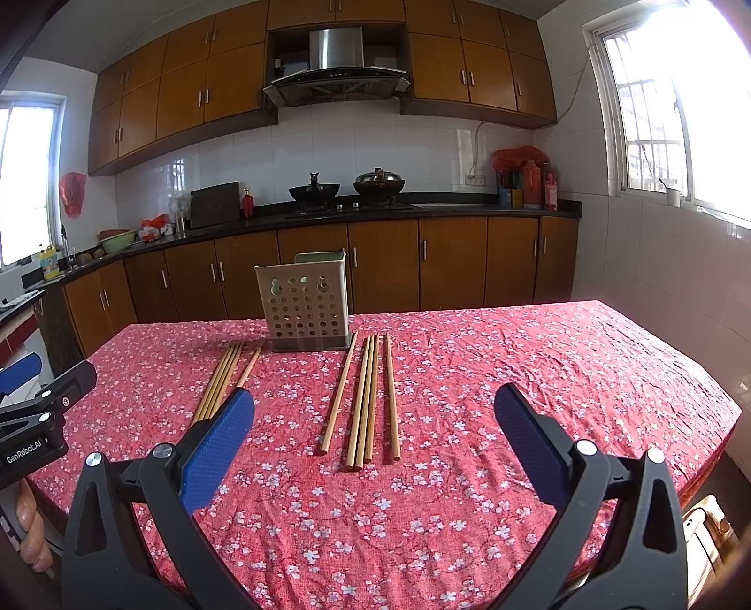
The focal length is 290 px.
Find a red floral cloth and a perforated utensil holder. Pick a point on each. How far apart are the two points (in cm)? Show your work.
Red floral cloth: at (436, 528), depth ≈ 17.8 cm
Perforated utensil holder: at (303, 295), depth ≈ 42.4 cm
Difference in the image plane ≈ 24.9 cm
Depth difference = 42.4 - 17.8 = 24.6 cm
Total distance = √(difference in the image plane² + depth difference²) = √(24.9² + 24.6²) = 35.0 cm
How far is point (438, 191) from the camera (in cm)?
202.7
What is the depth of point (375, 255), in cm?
158.4
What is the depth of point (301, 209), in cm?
177.4
